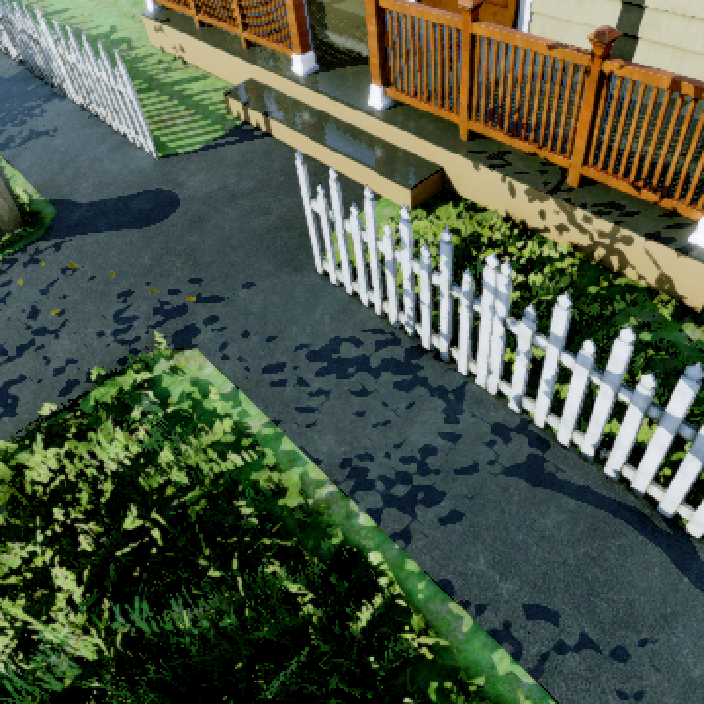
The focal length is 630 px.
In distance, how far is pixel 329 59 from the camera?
6.94m

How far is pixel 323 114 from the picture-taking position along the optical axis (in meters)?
6.57

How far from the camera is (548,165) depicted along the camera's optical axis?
16.9 feet

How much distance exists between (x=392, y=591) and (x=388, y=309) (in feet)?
7.10

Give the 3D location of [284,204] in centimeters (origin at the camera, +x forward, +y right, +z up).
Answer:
(605, -66, 139)

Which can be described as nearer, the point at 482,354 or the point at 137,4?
the point at 482,354

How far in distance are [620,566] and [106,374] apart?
3.82m

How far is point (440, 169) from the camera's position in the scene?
567cm

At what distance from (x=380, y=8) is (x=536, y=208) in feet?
7.17

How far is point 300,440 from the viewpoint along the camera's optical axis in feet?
13.8

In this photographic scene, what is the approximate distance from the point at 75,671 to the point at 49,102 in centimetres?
751

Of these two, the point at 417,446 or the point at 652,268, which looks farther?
the point at 652,268

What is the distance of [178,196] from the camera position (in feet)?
21.0

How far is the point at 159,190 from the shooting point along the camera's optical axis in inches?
257

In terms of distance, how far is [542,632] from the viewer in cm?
322

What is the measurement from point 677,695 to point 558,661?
1.76ft

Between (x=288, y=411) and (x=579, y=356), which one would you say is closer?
(x=579, y=356)

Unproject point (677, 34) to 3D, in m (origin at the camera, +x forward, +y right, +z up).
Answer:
(5.62, 2.71, 2.65)

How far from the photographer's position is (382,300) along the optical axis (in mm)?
4782

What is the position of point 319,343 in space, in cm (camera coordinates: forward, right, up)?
(479, -26, 5)

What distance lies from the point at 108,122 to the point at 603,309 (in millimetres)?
6092

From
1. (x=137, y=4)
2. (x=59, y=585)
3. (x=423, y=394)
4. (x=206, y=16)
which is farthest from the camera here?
(x=137, y=4)

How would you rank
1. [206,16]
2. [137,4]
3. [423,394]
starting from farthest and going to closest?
[137,4], [206,16], [423,394]
